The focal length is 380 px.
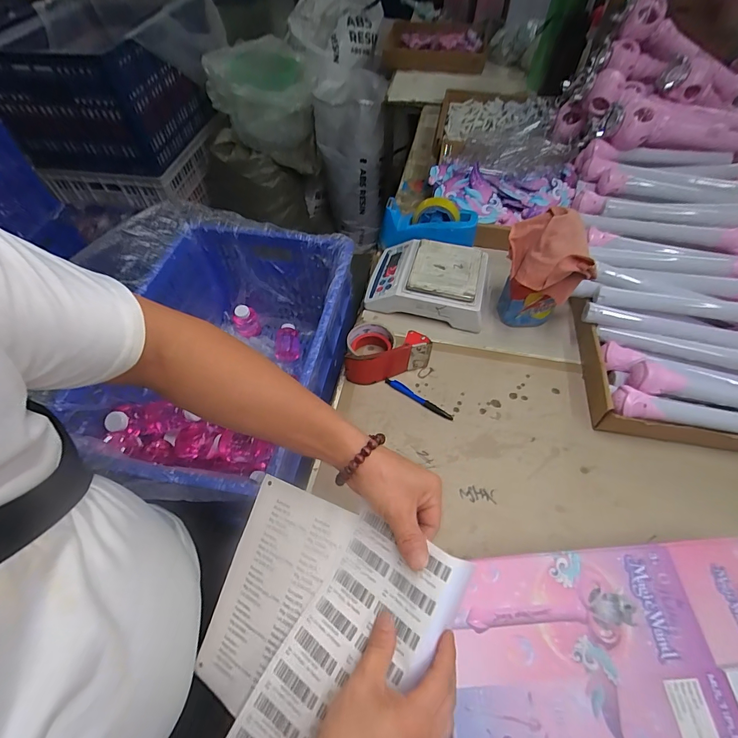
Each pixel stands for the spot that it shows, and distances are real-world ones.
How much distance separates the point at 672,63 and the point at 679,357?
860 millimetres

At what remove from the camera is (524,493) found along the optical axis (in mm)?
549

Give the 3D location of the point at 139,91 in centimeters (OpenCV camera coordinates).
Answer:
(-91.7, -110.8, 151.4)

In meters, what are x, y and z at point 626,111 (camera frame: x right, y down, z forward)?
(0.583, -0.584, 0.858)

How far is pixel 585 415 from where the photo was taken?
62.7 cm

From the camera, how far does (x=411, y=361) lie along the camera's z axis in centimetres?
68.1

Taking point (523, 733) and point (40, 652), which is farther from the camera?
point (523, 733)

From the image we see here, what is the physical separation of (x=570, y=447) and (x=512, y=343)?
0.216m

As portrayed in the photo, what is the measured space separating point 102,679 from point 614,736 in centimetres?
44.2

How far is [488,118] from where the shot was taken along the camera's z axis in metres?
1.259

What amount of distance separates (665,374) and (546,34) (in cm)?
142.6

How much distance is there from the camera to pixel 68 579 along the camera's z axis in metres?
0.239

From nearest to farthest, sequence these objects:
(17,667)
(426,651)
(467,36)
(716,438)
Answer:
(17,667) → (426,651) → (716,438) → (467,36)

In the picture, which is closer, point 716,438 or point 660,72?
point 716,438

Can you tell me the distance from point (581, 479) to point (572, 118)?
99.3 centimetres

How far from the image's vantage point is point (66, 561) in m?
0.241

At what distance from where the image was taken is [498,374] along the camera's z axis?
0.669 meters

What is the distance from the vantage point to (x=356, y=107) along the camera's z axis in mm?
1560

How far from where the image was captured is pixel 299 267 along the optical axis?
0.801 metres

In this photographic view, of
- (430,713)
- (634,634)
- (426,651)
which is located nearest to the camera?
(430,713)

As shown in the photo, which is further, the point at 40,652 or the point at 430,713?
the point at 430,713

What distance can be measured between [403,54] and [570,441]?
176.7cm

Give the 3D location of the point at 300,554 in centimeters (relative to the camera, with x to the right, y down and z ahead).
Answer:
(-6.9, 18.8, 38.4)
